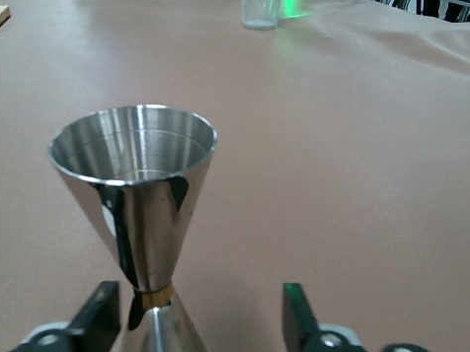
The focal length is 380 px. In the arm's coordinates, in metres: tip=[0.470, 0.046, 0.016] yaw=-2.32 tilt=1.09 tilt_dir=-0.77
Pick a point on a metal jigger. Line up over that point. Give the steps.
Metal jigger: at (133, 163)
Where the gripper would land: (201, 297)
Offset right in the picture ≈ -0.022 m
Offset up in the picture ≈ 0.003 m
Picture right, in the arm's axes = (cos(yaw), sin(yaw)) = (cos(-2.32), sin(-2.32)) = (-0.681, -0.732)
Picture up, in the arm's axes = (-sin(yaw), cos(yaw)) = (0.732, -0.681)
Move = offset right × picture right + offset up × picture up = -0.022 × (-0.681, -0.732) + 0.003 × (0.732, -0.681) = (0.017, 0.014) m
New position = tip + move = (0.470, 0.046) + (0.017, 0.014) = (0.487, 0.060) m
Distance to move = √(0.017² + 0.014²) = 0.022 m
Already lined up (within 0.02 m)? 0.022 ≥ 0.02, so no
